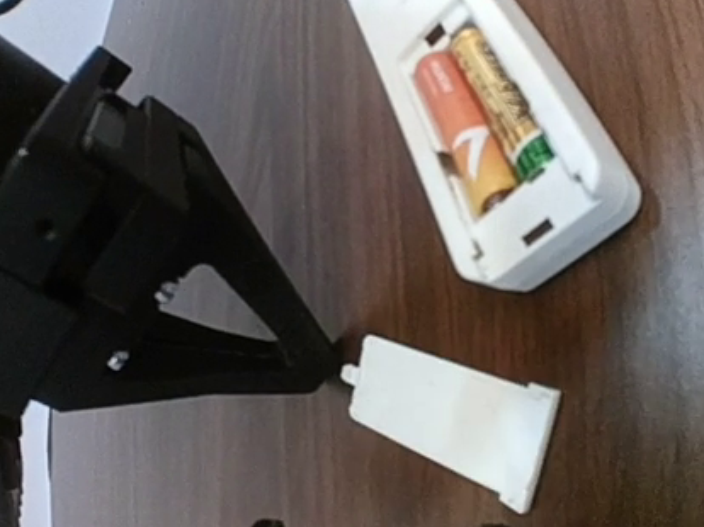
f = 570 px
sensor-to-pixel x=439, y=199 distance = 11.4 centimeters
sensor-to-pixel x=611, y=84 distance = 10.8 centimeters
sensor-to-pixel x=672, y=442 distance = 8.8 centimeters
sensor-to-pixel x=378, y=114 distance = 16.9 centimeters
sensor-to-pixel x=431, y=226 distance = 14.4 centimeters
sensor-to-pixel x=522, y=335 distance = 11.8 centimeters
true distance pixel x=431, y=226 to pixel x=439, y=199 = 3.1 centimeters
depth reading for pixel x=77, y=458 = 40.5 centimeters
